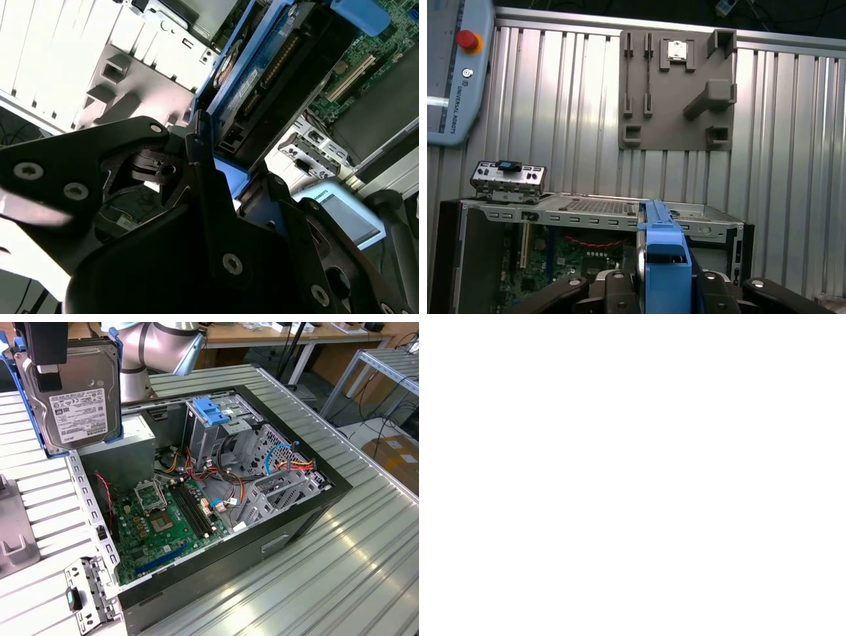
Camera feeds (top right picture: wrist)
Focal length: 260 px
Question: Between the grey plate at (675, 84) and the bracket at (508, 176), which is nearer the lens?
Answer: bracket

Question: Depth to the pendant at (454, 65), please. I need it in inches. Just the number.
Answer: 16.8

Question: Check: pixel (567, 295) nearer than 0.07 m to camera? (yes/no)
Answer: no

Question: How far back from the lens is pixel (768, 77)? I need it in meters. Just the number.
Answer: 0.478

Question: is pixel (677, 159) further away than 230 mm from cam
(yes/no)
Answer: yes

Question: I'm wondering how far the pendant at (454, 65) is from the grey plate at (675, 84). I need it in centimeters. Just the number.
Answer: 37.7

